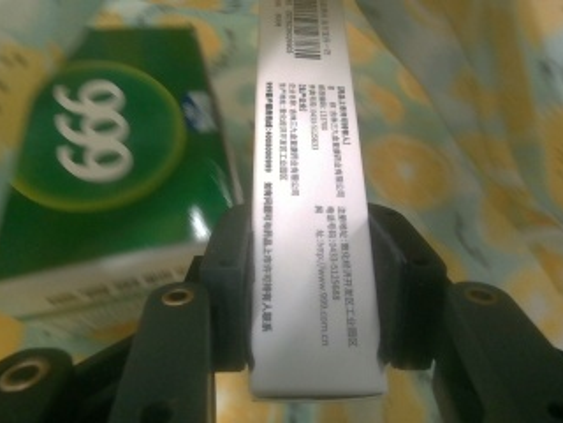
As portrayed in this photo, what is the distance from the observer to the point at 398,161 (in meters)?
0.22

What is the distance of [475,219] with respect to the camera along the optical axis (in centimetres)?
21.3

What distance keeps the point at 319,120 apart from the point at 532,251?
173mm

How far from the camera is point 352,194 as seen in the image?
8.9 centimetres

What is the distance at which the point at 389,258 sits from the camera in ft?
0.25

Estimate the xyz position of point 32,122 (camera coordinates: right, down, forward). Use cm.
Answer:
(-7.7, -2.7, 11.5)

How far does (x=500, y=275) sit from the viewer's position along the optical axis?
199mm

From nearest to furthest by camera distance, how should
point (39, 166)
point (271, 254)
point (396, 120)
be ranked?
point (271, 254), point (39, 166), point (396, 120)

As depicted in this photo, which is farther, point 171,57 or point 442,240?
point 442,240

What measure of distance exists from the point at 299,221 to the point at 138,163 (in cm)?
5.9

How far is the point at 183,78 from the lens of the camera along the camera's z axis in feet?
0.43

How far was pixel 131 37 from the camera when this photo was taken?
0.14 meters

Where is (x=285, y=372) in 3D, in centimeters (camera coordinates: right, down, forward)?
(0.1, 2.9, 6.9)

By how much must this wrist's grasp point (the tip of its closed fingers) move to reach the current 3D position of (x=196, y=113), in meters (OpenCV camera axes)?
(-0.035, -0.040, 0.011)

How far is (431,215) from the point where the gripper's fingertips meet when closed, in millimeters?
123

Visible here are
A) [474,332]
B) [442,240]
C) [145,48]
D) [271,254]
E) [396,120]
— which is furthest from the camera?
[396,120]

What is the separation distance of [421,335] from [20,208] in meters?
0.11

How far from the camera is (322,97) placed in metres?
0.10

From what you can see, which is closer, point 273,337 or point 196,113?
point 273,337

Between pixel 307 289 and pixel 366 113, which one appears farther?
pixel 366 113

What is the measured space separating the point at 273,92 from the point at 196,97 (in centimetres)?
3.8

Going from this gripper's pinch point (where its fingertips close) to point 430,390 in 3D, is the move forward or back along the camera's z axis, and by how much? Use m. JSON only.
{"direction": "forward", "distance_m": 0.055}

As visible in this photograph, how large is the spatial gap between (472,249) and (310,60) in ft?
0.48

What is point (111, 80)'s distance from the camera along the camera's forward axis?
126mm

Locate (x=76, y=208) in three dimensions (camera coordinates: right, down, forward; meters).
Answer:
(-0.058, -0.001, 0.106)

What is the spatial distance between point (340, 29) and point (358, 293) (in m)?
0.09

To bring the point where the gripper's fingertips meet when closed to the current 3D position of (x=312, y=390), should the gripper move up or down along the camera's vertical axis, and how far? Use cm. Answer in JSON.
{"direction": "down", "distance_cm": 2.4}
